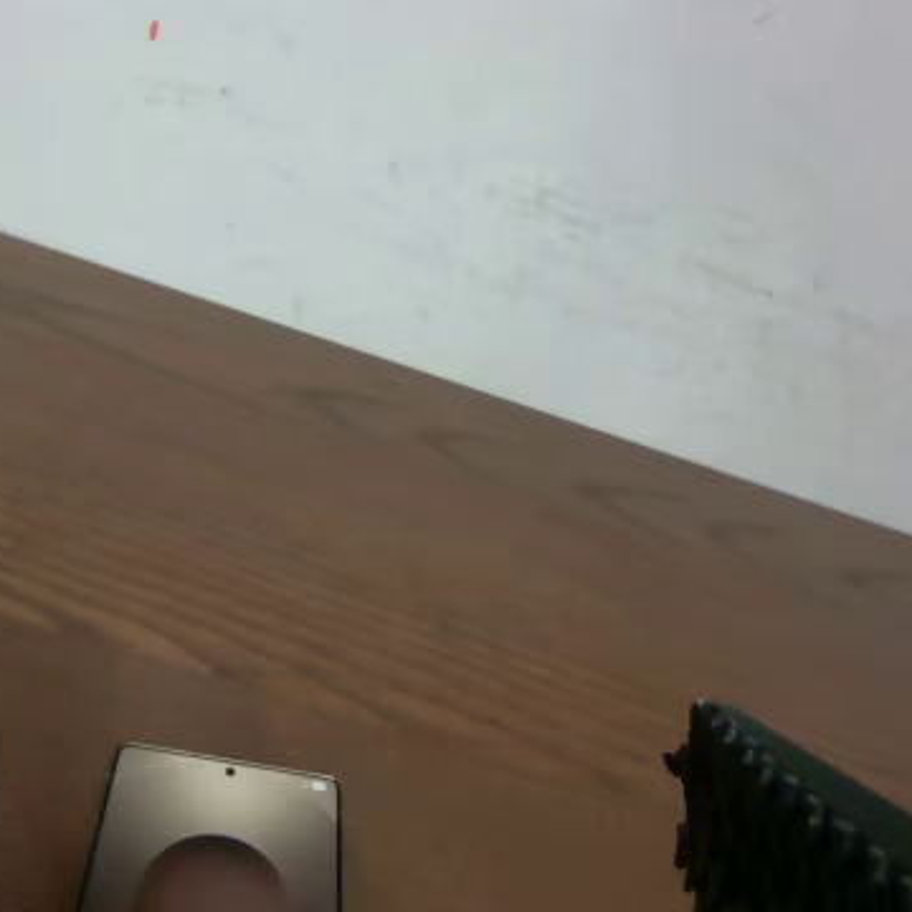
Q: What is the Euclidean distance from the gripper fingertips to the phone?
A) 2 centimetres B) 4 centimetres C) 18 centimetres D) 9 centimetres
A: C)
